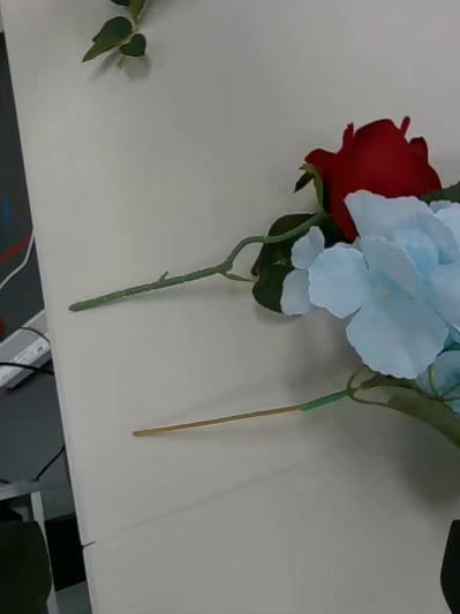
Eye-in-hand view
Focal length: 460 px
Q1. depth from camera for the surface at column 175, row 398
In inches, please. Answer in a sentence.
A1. Measured from the camera, the surface at column 175, row 398 is 13.3 in away.

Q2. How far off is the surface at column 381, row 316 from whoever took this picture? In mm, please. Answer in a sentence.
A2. The range from the camera to the surface at column 381, row 316 is 196 mm.

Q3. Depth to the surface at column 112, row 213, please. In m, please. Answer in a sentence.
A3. The surface at column 112, row 213 is at a depth of 0.422 m.

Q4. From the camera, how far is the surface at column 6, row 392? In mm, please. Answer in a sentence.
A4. From the viewpoint of this photo, the surface at column 6, row 392 is 1506 mm away.

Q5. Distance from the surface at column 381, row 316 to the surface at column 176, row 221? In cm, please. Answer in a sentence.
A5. A string stretched from the surface at column 176, row 221 to the surface at column 381, row 316 would measure 23.0 cm.

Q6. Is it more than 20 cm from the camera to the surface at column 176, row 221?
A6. yep

